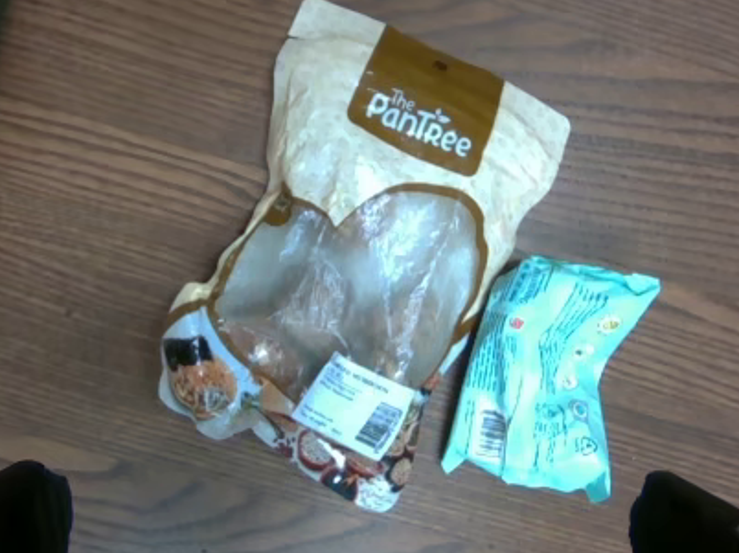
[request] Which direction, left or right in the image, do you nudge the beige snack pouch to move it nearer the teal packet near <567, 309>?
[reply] right
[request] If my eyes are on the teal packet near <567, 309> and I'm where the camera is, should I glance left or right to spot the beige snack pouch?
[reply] left
